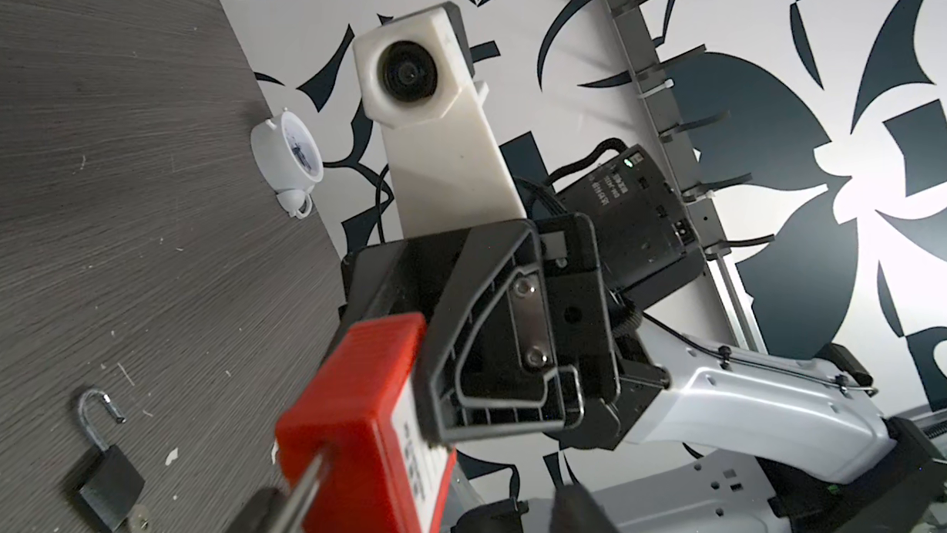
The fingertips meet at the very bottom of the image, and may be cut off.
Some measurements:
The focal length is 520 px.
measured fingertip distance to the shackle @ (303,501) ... 2.4 cm
